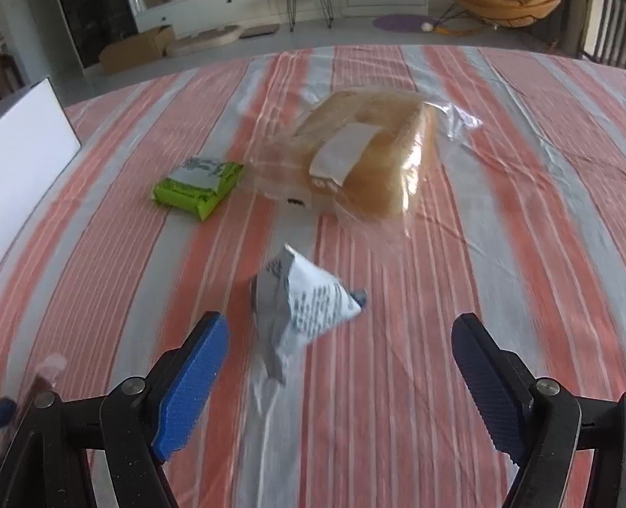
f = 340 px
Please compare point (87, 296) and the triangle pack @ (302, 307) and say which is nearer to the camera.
triangle pack @ (302, 307)
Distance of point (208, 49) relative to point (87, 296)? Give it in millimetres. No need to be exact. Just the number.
2428
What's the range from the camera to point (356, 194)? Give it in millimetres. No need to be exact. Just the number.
158
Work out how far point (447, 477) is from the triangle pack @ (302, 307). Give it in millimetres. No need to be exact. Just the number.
94
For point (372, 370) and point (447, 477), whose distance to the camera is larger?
point (372, 370)
